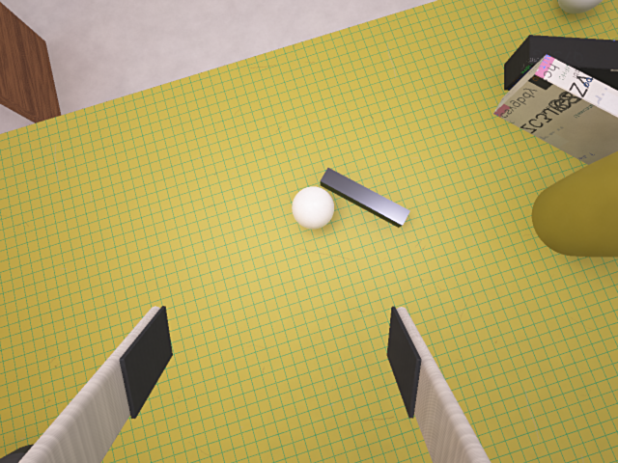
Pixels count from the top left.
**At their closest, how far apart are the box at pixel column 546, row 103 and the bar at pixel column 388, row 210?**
6 inches

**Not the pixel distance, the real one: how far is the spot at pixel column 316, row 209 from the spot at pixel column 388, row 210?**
3 inches

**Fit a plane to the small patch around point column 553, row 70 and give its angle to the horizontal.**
0°

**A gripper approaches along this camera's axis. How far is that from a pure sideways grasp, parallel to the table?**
81°

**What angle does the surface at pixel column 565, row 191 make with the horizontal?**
86°

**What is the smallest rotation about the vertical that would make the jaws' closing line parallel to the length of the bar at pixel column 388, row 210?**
29°

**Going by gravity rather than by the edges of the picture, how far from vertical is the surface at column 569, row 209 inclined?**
3°

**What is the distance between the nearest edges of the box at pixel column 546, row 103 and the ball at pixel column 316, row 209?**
8 inches

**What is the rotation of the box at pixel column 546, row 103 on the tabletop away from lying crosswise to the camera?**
32°

